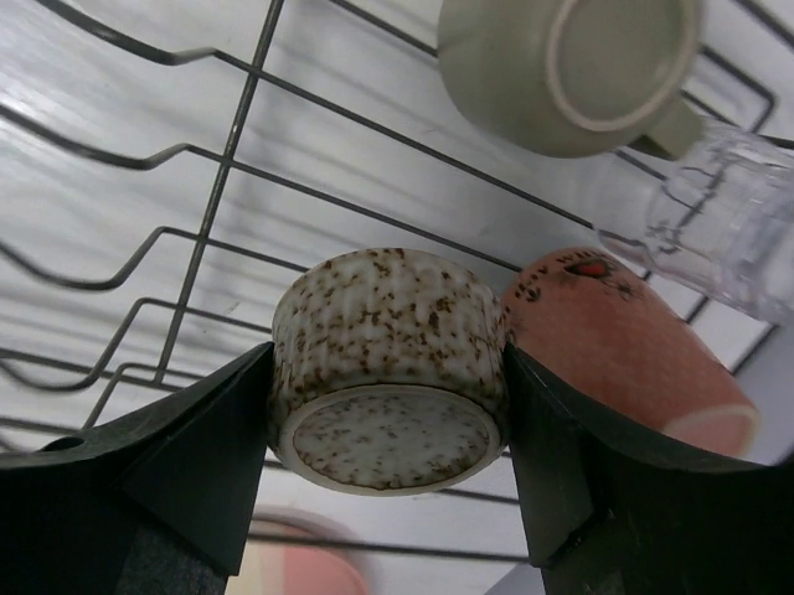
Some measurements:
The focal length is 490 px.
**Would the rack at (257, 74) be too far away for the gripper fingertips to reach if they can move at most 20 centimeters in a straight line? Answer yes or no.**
no

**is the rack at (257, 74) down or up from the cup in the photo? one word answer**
up

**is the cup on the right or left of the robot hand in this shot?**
right

